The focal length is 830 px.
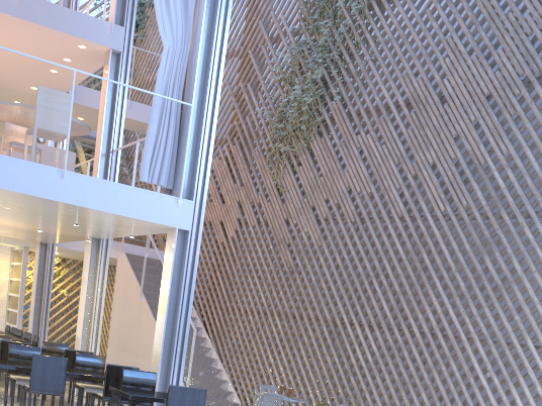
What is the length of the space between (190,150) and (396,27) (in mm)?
2228

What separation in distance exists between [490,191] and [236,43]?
3.97 meters

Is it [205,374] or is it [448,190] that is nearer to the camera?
[448,190]

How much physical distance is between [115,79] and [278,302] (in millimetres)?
2072

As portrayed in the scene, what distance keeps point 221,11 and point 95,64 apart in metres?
2.39

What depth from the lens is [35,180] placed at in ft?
15.6

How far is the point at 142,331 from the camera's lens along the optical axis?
320 inches

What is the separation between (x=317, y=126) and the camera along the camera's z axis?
746 centimetres

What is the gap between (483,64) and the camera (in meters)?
5.91

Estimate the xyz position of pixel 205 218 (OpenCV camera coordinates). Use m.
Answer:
(-0.63, 0.17, 8.65)

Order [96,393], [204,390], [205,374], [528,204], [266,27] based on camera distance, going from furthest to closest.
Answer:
[266,27], [205,374], [528,204], [96,393], [204,390]

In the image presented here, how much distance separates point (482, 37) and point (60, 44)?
3.11 m

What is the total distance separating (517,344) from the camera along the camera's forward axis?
199 inches

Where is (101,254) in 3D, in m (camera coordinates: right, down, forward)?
(-1.31, 0.39, 6.78)

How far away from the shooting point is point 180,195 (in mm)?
5083

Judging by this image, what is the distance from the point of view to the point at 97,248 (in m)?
6.83

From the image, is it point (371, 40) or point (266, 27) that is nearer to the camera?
point (371, 40)

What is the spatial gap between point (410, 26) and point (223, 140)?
2622 millimetres

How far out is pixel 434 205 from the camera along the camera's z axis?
596 centimetres

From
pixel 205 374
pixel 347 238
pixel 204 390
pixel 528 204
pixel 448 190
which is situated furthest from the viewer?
pixel 205 374

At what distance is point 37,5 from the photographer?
672cm

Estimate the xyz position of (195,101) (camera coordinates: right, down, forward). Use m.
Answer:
(-0.42, -0.52, 5.27)
